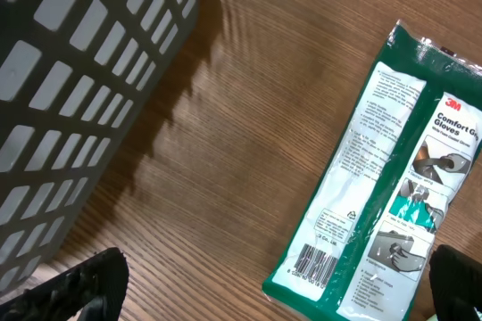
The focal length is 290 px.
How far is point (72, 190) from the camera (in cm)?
24.3
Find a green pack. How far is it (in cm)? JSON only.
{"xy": [344, 276], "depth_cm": 27.2}
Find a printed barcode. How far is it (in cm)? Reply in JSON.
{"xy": [315, 264], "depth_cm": 27.0}
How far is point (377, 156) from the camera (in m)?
0.278
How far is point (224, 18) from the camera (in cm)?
29.6
